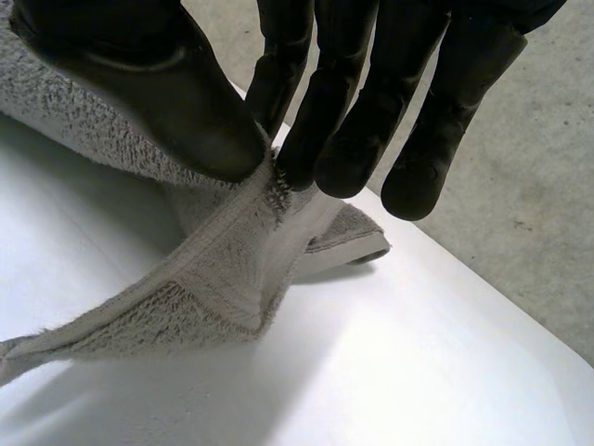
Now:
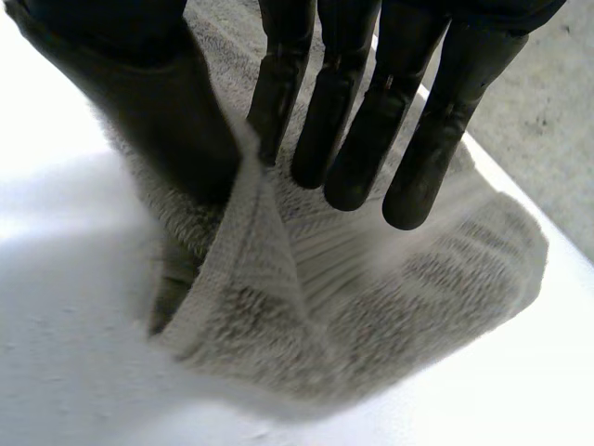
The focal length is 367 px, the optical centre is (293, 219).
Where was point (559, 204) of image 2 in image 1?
[433, 223]
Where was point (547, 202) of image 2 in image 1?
[424, 223]
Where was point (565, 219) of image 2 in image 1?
[439, 234]
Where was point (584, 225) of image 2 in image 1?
[452, 236]
